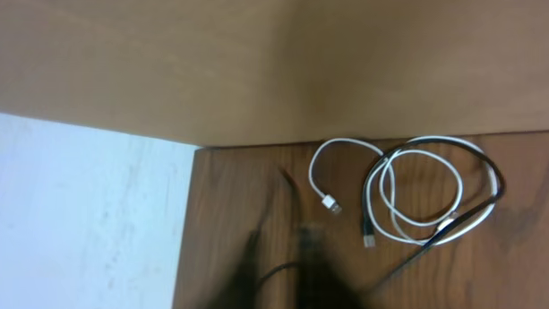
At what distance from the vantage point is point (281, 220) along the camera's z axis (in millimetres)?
444

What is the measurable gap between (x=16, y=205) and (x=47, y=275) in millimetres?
122

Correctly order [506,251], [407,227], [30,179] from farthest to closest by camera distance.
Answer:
[30,179], [407,227], [506,251]

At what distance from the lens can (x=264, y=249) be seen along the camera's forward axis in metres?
0.46

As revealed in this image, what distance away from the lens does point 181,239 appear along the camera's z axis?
625mm

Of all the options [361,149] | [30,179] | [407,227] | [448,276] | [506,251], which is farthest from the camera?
[30,179]

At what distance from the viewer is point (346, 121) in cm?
29.2

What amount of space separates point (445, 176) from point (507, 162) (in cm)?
5.4

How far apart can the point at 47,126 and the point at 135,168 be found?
6.13 inches

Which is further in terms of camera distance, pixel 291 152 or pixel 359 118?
pixel 291 152

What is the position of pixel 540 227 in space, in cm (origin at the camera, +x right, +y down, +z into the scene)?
(22.8, 6.2, 24.7)

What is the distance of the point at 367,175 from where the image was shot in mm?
359

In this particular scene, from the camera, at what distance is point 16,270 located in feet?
1.43

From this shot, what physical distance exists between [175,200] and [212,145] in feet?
0.52

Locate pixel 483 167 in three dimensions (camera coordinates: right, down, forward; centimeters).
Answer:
(20.4, 1.2, 28.1)

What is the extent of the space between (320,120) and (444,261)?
189mm

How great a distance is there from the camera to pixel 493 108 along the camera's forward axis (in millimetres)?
209

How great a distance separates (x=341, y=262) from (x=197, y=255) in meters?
0.32

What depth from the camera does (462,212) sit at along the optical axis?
0.941 feet

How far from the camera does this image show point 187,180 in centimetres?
64.1

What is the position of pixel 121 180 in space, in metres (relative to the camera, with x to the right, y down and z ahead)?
(-0.288, 0.049, 0.544)

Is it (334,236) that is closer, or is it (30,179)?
(334,236)

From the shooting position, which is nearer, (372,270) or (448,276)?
(448,276)
